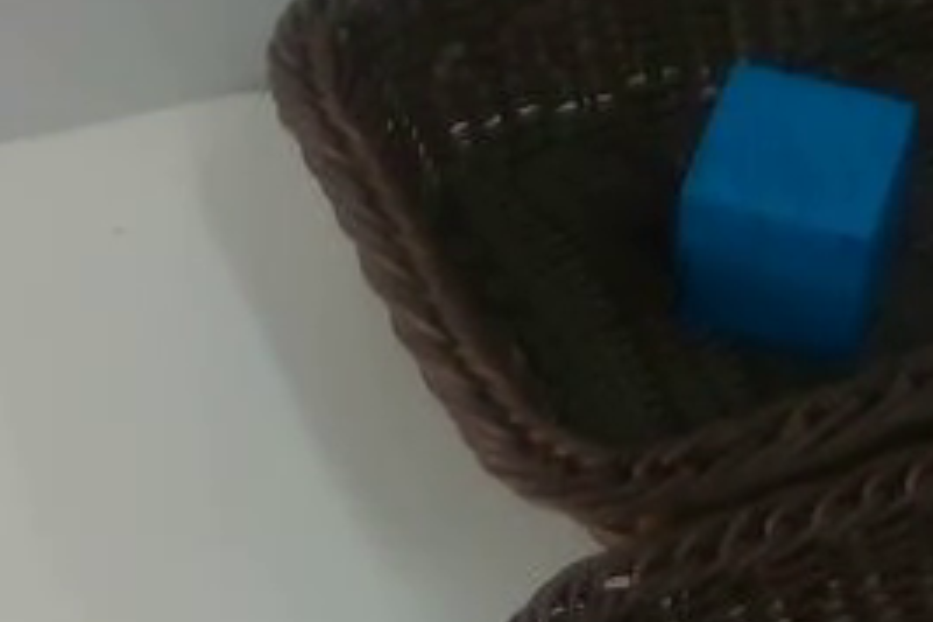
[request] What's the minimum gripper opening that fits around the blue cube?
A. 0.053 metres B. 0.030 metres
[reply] A
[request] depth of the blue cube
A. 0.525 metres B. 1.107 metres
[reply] A
